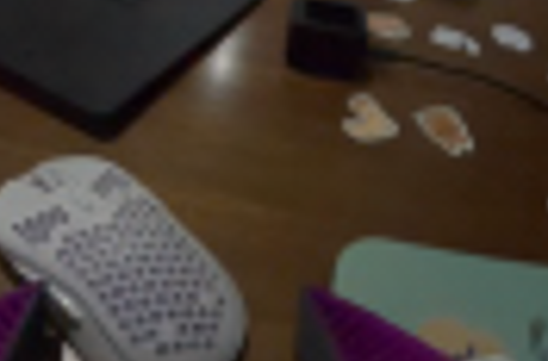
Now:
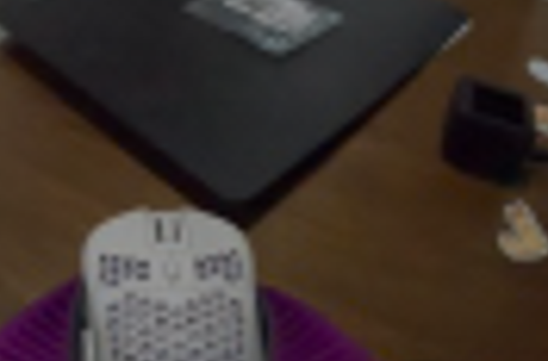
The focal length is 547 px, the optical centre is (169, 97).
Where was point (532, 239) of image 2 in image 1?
[376, 123]
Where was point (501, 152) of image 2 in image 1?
[339, 53]
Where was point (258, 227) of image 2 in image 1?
[124, 135]
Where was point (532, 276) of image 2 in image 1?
[380, 153]
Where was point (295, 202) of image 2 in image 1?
[156, 112]
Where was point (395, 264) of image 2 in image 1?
[247, 151]
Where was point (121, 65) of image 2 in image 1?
out of view
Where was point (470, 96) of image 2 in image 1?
[303, 8]
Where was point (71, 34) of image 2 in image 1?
out of view
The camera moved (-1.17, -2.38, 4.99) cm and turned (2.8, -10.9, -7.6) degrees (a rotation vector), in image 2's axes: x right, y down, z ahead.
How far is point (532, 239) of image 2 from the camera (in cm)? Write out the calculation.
In image 1: (376, 123)
Lens distortion: too large to triangulate
Estimated depth ≈ 22.7 cm
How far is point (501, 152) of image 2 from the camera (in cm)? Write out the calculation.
In image 1: (339, 53)
Lens distortion: too large to triangulate
Estimated depth ≈ 25.8 cm
